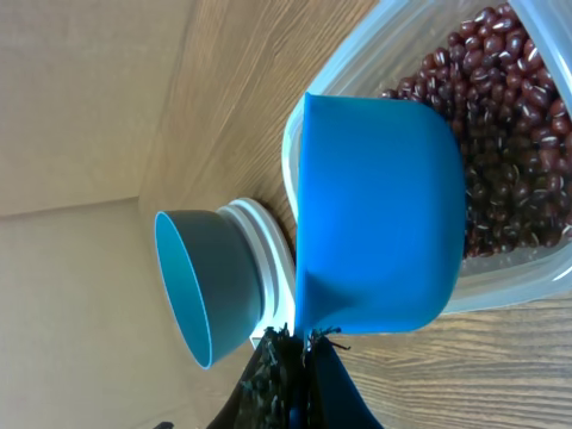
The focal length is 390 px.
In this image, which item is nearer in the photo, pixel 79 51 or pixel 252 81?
pixel 252 81

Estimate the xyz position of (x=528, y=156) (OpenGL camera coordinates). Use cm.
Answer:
(8.9, 2.1, -13.6)

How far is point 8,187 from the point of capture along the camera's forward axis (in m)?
0.854

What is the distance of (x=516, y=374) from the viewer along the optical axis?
20.4 centimetres

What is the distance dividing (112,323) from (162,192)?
450mm

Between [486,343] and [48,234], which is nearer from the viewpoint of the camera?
[486,343]

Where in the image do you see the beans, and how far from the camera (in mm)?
[524,131], 136 mm

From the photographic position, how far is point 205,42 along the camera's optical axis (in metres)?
0.484

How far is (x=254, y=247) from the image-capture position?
0.379 metres

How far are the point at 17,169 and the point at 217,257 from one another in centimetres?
65.6

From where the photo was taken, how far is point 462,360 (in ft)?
0.769

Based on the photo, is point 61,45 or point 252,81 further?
point 61,45

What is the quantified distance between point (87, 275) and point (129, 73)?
0.669 metres

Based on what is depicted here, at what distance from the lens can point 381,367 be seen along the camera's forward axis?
307 millimetres

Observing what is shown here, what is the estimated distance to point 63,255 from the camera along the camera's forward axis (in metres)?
1.047

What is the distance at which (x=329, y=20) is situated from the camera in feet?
0.912

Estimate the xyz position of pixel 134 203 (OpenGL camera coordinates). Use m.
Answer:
(-0.442, 0.033, -1.152)

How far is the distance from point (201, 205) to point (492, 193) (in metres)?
0.524
